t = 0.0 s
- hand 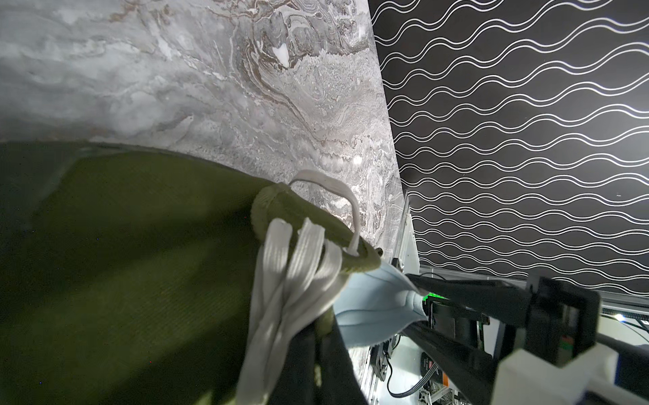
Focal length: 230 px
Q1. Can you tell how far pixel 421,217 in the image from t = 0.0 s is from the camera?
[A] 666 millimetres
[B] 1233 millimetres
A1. A

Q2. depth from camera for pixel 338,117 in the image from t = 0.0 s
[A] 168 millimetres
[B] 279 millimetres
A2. B

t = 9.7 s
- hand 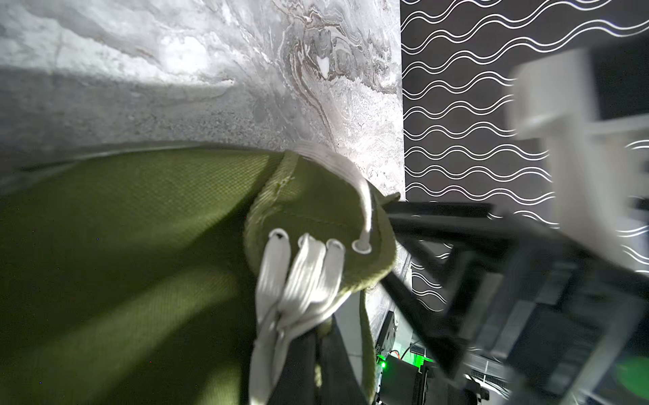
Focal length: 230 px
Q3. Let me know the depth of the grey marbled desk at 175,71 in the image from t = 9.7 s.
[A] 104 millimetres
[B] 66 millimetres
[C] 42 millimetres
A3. A

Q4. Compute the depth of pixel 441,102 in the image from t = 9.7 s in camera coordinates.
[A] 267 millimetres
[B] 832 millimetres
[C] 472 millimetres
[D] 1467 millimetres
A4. C

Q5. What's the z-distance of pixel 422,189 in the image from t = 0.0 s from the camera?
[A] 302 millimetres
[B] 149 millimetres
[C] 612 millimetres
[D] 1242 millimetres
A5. C

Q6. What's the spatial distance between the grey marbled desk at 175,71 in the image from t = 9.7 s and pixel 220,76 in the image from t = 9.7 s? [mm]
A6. 23 millimetres

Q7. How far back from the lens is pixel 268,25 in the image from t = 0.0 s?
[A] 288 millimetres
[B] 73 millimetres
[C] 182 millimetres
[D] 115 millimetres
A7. C

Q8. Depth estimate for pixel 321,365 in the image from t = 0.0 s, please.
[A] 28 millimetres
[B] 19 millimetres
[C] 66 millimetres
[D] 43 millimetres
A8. C

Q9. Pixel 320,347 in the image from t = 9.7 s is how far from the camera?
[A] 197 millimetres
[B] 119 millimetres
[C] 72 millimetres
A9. C

